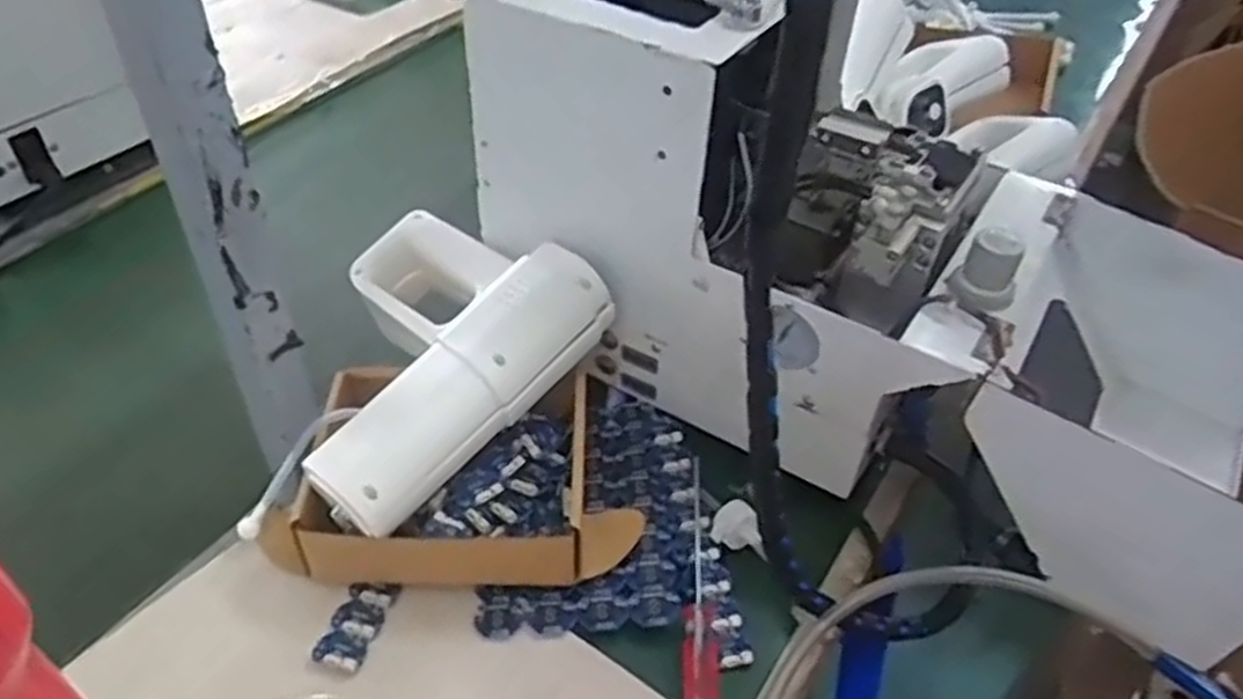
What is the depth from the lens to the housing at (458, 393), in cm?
57.1
